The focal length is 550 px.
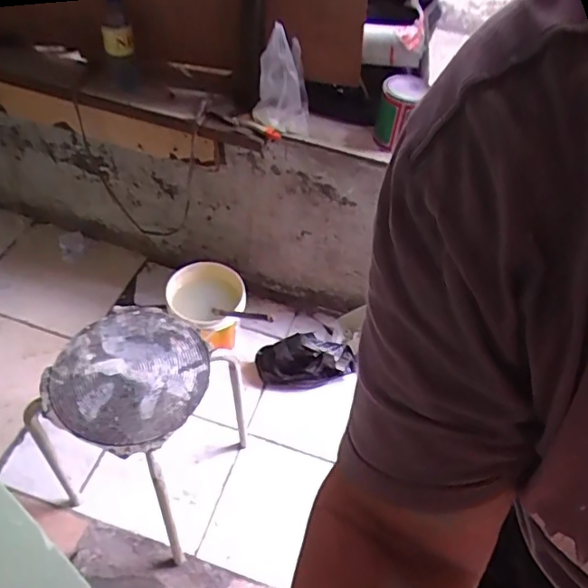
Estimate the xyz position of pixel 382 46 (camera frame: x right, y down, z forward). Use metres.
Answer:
(0.206, -0.579, 1.282)

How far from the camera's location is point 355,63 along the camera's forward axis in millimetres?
1322

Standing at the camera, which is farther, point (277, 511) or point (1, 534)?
point (277, 511)

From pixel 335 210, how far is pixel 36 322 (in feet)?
3.12

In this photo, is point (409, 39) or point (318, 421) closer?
point (409, 39)

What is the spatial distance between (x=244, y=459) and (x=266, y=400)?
0.592ft

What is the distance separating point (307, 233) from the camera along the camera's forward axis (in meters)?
1.54

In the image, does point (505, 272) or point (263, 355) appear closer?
point (505, 272)

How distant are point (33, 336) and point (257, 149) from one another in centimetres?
84.8

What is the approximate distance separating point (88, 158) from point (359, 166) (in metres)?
0.91

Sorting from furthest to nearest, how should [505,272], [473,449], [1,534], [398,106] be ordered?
[398,106] → [1,534] → [473,449] → [505,272]

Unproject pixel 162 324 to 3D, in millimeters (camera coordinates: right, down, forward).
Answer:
(-245, 56, 1019)

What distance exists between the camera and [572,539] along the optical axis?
0.869 feet

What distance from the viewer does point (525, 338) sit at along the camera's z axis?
0.21 metres

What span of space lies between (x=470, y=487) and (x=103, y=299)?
165.0cm

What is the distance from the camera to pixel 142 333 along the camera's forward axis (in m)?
1.01

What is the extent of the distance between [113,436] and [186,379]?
0.15 meters

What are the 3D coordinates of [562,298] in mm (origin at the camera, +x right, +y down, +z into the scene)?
(96, 2, 195)

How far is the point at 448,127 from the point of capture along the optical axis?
22.4cm

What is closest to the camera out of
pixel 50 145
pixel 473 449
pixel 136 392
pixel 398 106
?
pixel 473 449

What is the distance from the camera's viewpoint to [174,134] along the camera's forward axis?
1419 millimetres

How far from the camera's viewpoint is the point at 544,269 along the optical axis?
198 mm

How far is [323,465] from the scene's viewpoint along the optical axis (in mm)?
1388
